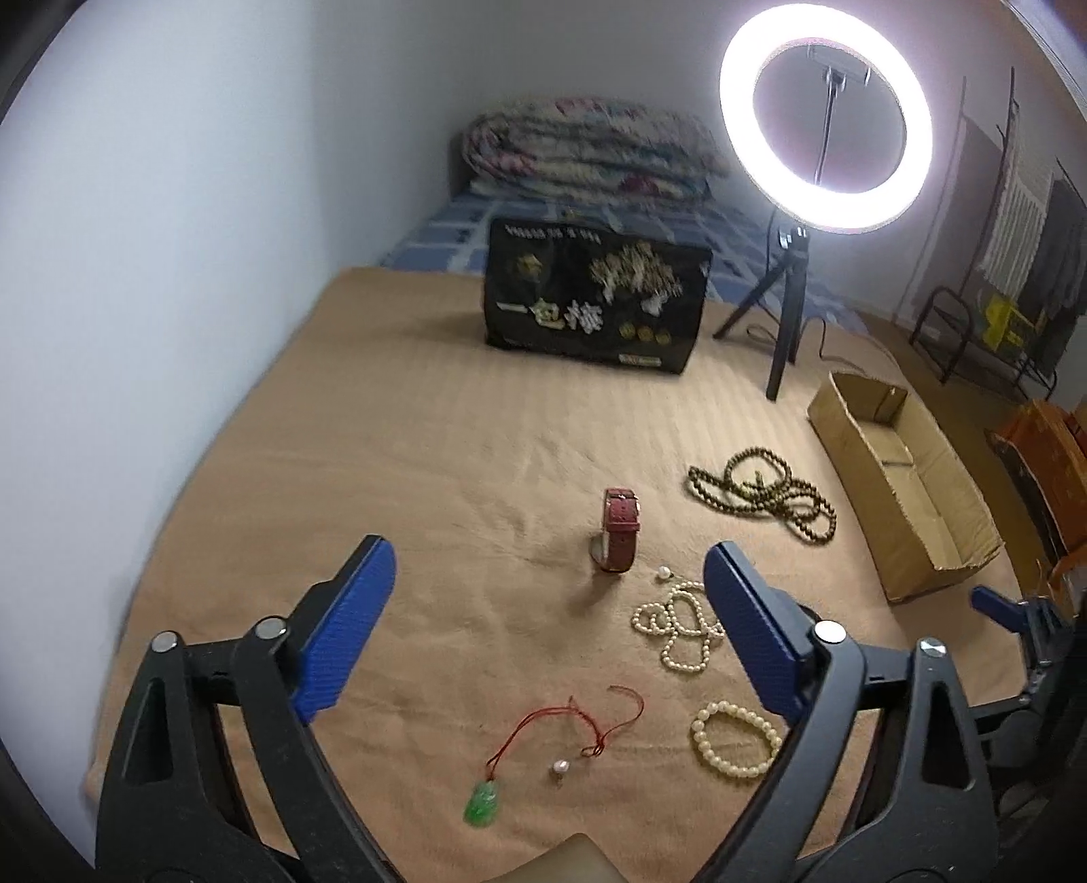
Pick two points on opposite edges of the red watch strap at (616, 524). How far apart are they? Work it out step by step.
Real span ~ 5.7 cm
Opposite edges: (610, 573), (622, 488)
Span in the image = sqrt((622 - 610)**2 + (573 - 488)**2) = 86 px
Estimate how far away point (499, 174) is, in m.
0.989
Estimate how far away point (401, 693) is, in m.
0.208
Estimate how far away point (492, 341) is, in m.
0.477
